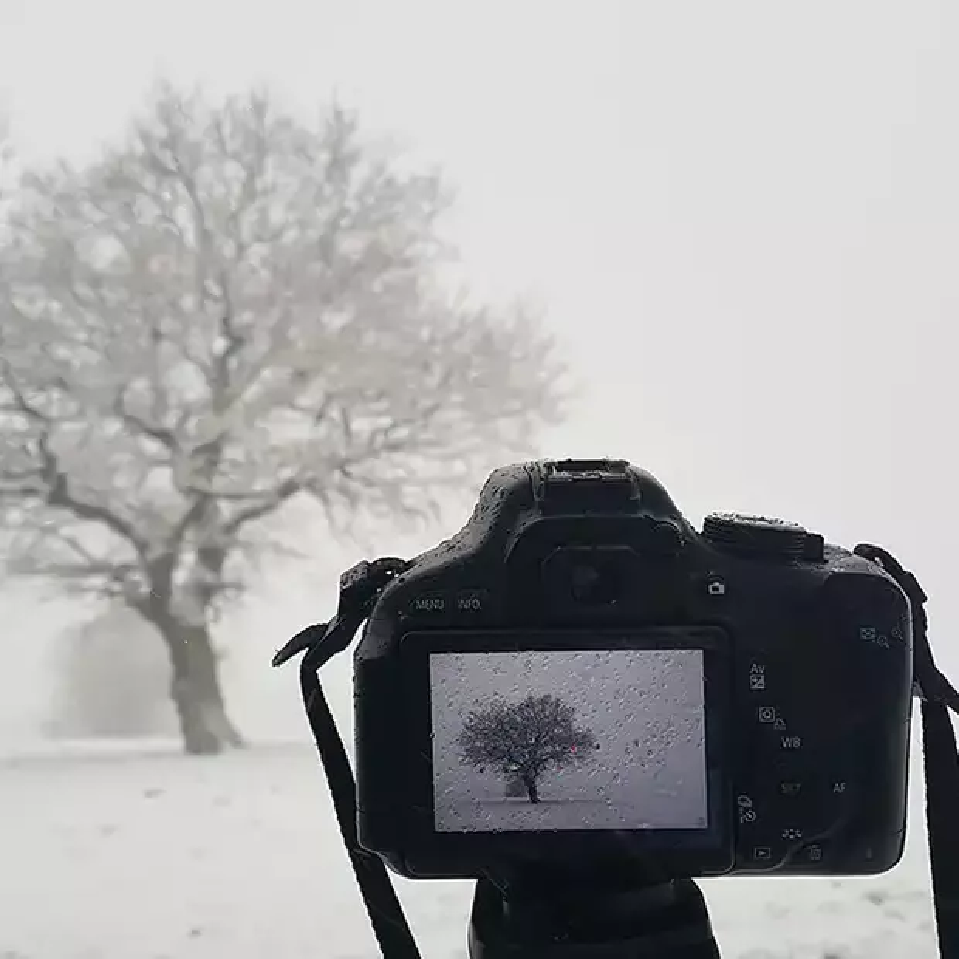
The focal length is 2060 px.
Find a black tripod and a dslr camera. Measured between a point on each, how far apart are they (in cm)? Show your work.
Black tripod: at (590, 921), depth ≈ 49.9 cm
Dslr camera: at (633, 692), depth ≈ 48.5 cm
Difference across the image ≈ 5.8 cm
Depth difference = 49.9 - 48.5 = 1.4 cm
Straight-line distance = √(difference across the image² + depth difference²) = √(5.8² + 1.4²) = 6.0 cm
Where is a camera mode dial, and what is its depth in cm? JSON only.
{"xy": [757, 535], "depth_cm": 49.8}
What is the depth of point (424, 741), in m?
0.485
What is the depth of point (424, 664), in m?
0.483
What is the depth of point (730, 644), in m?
0.488
